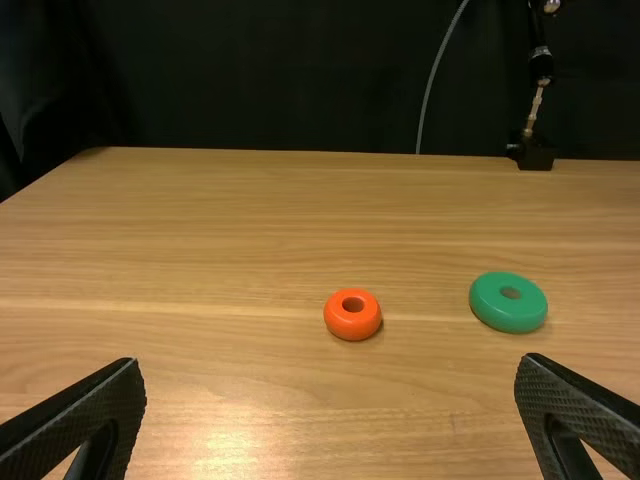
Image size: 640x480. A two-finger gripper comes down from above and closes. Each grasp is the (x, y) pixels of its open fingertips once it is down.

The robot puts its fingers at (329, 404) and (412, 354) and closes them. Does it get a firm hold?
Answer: No

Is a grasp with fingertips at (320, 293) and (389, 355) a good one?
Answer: Yes

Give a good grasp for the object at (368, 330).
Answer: [[310, 317], [393, 325]]

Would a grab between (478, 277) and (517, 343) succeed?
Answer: Yes

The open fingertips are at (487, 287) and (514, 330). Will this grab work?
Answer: No

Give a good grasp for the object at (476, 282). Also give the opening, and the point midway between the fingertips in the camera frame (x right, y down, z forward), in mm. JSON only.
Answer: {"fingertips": [[456, 289], [558, 326]], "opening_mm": 80, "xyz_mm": [147, 56, 315]}

